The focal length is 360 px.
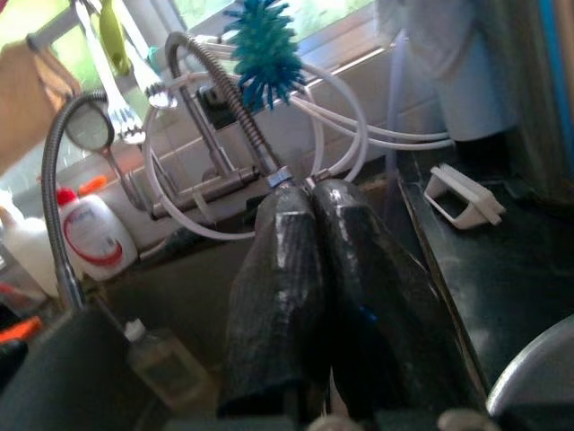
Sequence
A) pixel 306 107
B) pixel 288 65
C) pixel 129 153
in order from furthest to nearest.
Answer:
pixel 129 153 → pixel 306 107 → pixel 288 65

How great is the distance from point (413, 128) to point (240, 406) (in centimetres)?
42.0

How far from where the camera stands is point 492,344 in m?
0.172

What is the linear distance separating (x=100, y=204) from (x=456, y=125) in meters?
0.512

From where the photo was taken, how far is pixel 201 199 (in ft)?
1.504

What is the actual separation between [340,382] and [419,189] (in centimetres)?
29.5

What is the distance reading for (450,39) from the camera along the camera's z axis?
0.897 feet

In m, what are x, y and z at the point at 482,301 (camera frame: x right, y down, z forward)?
(0.111, 0.053, 0.197)

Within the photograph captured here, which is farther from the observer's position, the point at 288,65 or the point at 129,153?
the point at 129,153

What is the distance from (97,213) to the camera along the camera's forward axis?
0.551 meters

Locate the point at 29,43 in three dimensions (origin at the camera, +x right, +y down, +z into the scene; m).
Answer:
(-0.350, -0.223, 0.481)

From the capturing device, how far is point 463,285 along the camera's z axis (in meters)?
0.214

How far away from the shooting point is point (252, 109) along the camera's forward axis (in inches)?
11.70

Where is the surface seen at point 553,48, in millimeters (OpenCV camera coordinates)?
(143, -85, 188)

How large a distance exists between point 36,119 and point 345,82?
448mm

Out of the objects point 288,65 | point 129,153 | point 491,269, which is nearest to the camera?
point 491,269

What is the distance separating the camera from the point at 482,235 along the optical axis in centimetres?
24.0

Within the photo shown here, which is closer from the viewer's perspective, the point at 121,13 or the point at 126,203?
the point at 121,13

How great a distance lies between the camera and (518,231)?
22.9 centimetres

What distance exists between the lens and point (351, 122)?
1.243ft

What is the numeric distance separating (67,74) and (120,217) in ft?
0.746

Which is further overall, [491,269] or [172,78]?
[172,78]

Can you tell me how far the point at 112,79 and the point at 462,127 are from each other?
0.399 m
